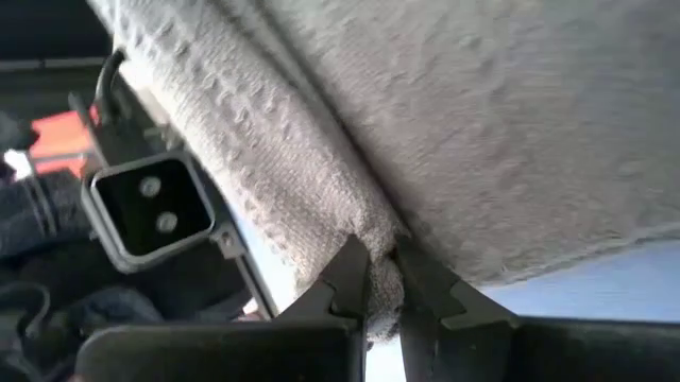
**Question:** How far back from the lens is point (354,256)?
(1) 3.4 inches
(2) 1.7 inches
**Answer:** 1

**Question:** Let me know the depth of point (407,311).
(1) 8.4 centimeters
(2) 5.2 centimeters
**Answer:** 1

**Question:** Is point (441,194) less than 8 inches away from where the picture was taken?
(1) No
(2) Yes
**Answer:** 2

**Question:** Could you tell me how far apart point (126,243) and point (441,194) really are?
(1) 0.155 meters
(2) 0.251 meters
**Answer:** 1

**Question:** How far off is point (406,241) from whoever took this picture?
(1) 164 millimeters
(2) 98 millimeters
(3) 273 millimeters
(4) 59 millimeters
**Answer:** 2

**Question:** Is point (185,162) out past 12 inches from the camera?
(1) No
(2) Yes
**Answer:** 1

